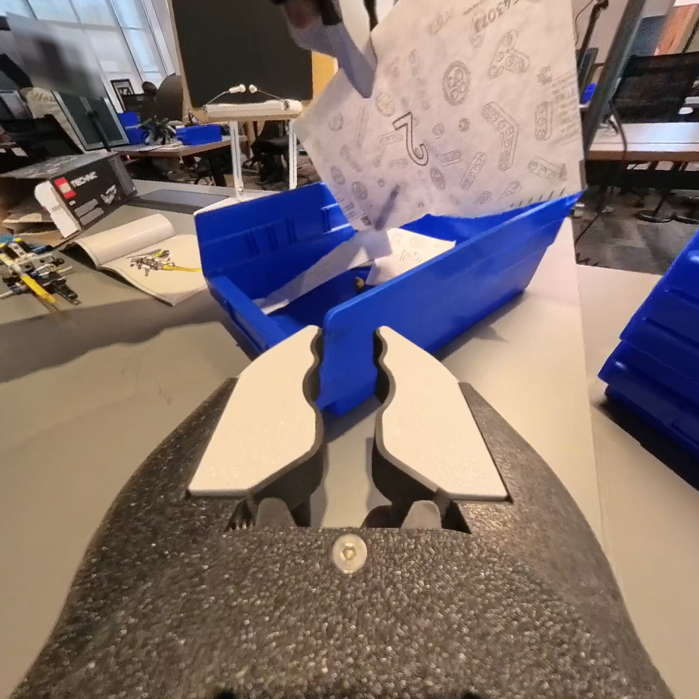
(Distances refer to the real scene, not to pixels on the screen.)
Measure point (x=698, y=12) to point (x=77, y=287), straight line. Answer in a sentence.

The segment joining point (x=698, y=12) and point (x=77, y=287) has a length of 623.7 centimeters.

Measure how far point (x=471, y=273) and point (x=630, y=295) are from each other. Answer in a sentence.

The distance separating point (x=471, y=273) and point (x=630, y=295) is roughly 40.6 centimeters.

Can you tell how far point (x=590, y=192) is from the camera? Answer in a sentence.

The depth at point (x=590, y=192) is 301.0 centimeters.

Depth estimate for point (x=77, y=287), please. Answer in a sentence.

The estimated depth of point (x=77, y=287) from the camera is 39.7 centimeters.

